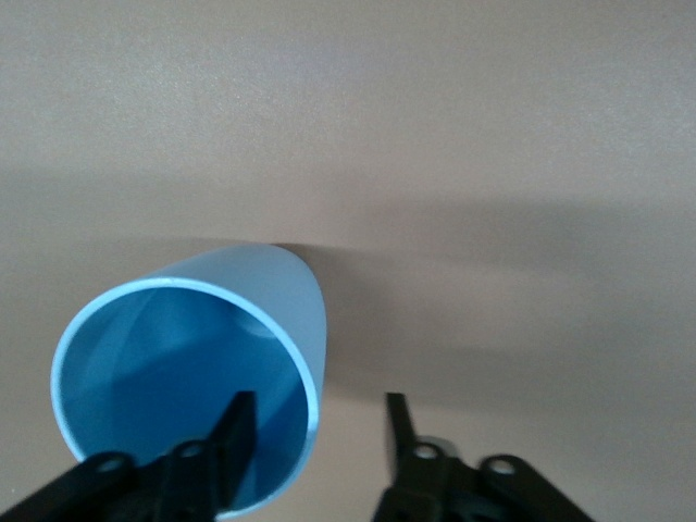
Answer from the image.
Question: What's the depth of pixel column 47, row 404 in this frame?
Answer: The camera is 0.246 m from pixel column 47, row 404.

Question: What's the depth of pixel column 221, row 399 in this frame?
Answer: The camera is 0.184 m from pixel column 221, row 399.

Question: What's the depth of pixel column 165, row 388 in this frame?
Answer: The camera is 0.167 m from pixel column 165, row 388.

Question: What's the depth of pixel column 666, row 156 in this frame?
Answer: The camera is 0.196 m from pixel column 666, row 156.

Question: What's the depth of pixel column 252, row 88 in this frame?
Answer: The camera is 0.198 m from pixel column 252, row 88.

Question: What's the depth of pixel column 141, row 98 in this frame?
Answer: The camera is 0.201 m from pixel column 141, row 98.

